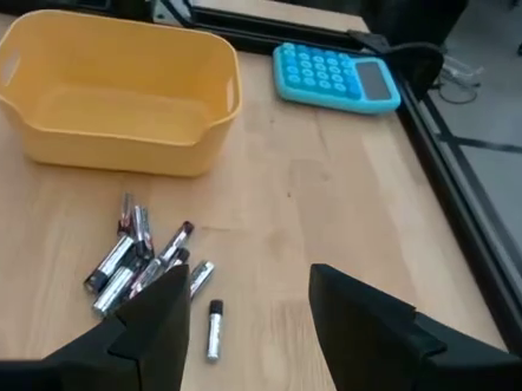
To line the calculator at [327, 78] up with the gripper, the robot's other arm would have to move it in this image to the left.
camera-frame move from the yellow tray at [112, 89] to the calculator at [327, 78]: 25 centimetres to the right, 3 centimetres up and 5 centimetres forward
